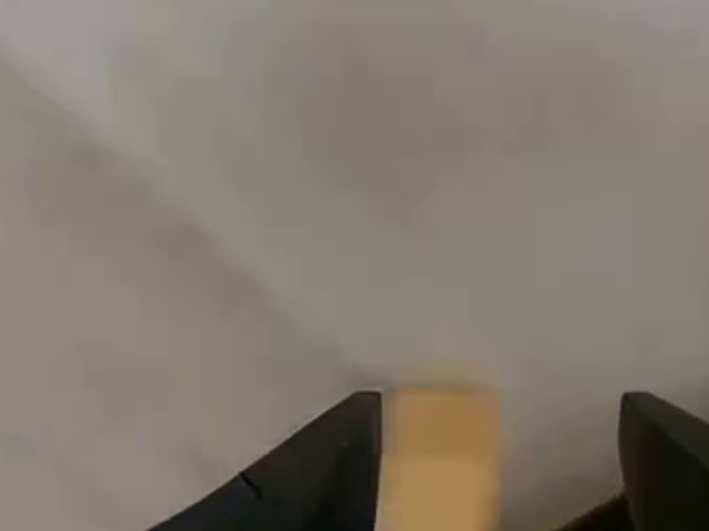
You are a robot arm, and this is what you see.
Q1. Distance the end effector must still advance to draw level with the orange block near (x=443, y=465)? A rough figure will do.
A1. 5 cm in the pointing direction.

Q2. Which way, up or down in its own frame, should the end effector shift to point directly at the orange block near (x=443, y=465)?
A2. Move down.

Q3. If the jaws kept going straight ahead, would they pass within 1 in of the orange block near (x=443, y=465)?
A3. No.

